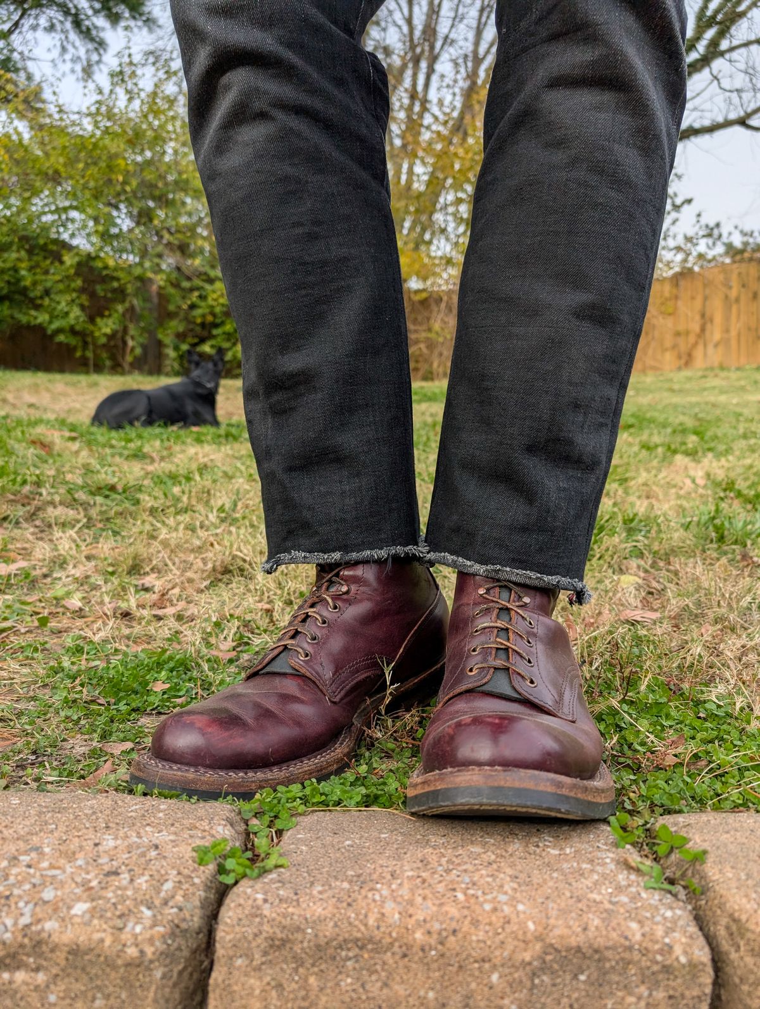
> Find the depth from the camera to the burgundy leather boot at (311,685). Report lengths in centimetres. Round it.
73 centimeters
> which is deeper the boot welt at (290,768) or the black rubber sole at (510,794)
the boot welt
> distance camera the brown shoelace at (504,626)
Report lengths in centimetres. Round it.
69 centimeters
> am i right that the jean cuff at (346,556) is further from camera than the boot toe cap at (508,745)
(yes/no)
yes
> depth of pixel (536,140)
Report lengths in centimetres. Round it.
70 centimeters
